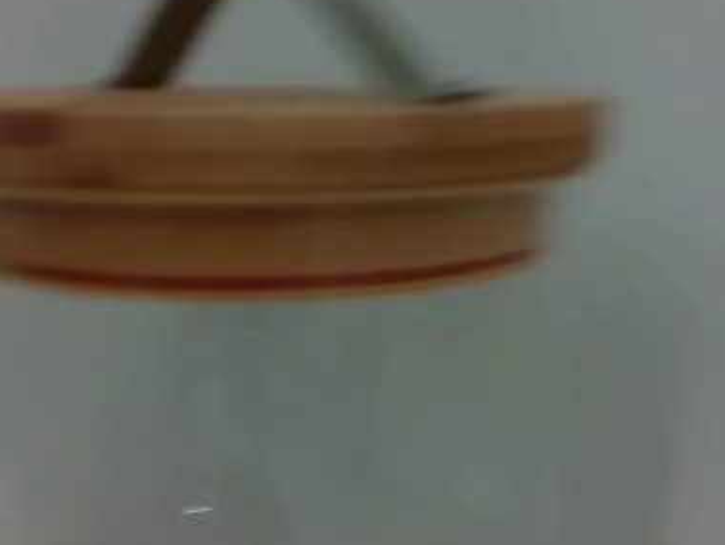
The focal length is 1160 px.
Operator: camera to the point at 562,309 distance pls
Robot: Somewhere near 39.6 centimeters.
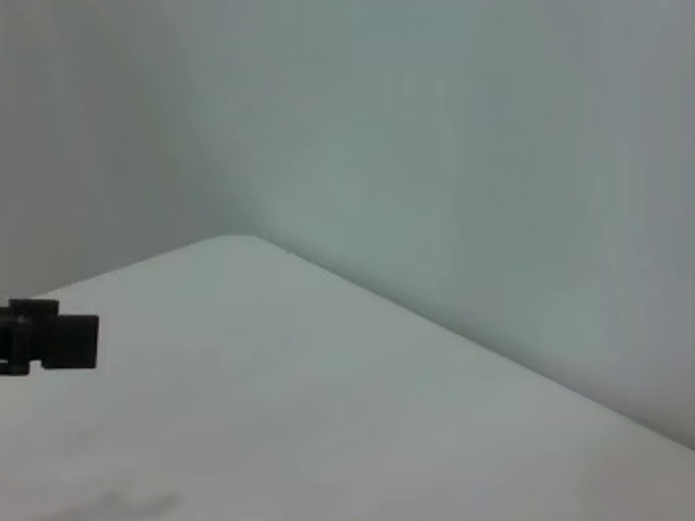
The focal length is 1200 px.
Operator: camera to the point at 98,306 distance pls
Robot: Somewhere near 72.9 centimeters.
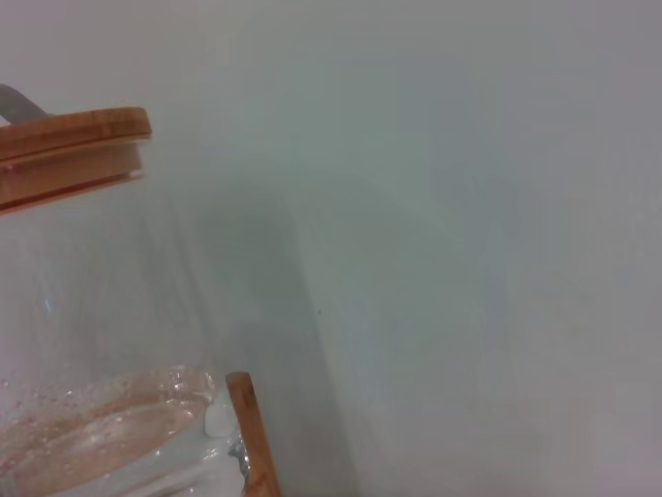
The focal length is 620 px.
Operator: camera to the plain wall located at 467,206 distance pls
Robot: Somewhere near 38.1 centimeters.
